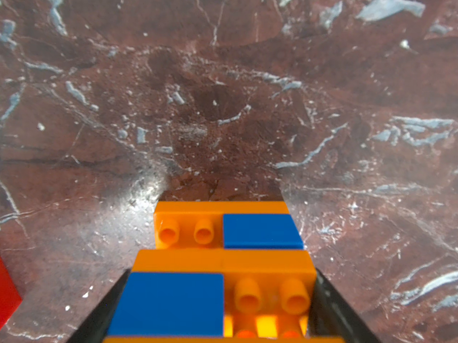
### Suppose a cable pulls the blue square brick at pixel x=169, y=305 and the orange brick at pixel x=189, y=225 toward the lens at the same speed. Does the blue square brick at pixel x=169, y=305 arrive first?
yes

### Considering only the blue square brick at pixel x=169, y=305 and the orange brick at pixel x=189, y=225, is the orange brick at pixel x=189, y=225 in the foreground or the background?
the background

